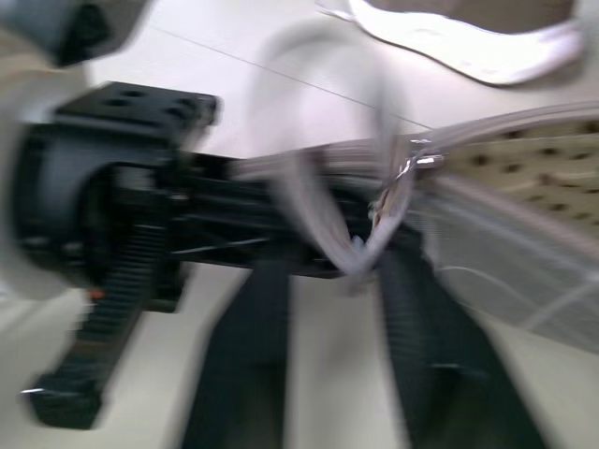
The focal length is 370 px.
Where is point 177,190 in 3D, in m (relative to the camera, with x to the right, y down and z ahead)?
(-0.030, -0.009, 0.095)

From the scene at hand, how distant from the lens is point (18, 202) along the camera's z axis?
3.39 inches

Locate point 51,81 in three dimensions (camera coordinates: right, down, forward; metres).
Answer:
(-0.063, -0.037, 0.094)

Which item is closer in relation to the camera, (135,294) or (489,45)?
(135,294)

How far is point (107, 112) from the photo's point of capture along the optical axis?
0.307 feet

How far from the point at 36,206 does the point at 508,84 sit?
337 mm

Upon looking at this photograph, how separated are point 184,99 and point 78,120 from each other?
1.35 inches

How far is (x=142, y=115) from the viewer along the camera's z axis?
9.7 centimetres

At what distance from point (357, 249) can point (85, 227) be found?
2.67 inches

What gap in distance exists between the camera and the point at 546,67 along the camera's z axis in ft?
0.97

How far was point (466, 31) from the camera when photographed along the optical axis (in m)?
0.29

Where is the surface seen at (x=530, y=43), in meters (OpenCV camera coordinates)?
(0.188, -0.144, 0.290)

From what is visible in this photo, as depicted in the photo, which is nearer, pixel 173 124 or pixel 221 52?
pixel 173 124

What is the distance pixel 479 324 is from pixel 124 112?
0.10m

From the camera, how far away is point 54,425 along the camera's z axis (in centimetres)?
7.6

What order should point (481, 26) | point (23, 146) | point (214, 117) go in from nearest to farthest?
point (23, 146) → point (214, 117) → point (481, 26)

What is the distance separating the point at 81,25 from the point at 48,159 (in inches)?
1.24

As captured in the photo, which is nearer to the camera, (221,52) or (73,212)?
(73,212)

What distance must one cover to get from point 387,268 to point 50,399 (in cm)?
7.3

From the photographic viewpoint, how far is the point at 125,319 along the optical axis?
3.38 inches

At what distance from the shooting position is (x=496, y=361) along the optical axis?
0.06m

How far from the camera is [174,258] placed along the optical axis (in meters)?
0.10

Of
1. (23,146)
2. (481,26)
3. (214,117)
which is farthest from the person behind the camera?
(481,26)
